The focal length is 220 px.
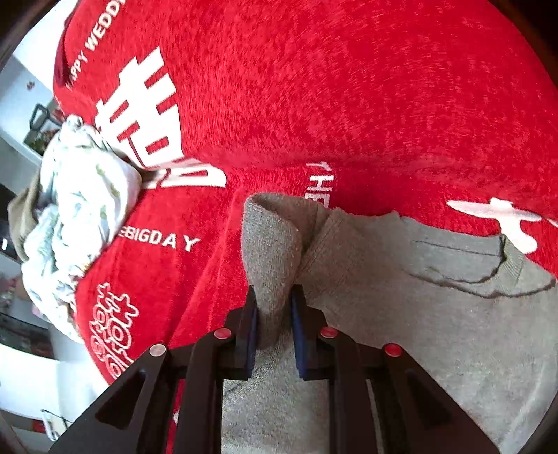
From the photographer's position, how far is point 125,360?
0.826ft

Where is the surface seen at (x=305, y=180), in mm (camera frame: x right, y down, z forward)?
(43, -77, 280)

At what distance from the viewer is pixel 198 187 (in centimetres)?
37.4

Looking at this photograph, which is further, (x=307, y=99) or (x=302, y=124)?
(x=302, y=124)

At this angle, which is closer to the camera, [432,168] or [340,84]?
[340,84]

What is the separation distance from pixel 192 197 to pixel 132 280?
0.609 feet

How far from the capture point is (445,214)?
17.8cm

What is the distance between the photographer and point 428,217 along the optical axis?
0.186 metres

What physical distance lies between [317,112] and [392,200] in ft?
0.423

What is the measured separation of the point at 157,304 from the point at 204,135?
0.251 metres

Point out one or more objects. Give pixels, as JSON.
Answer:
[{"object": "crumpled white cloth", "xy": [84, 217]}]

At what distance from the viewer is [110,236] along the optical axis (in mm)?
371

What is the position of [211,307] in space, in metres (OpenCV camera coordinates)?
(-0.074, 0.081, 0.238)

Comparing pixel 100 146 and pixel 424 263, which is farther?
pixel 100 146

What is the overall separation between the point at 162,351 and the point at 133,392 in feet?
0.071

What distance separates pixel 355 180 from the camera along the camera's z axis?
9.61 inches

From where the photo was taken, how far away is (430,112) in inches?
4.30

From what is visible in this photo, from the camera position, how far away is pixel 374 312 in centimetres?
14.5
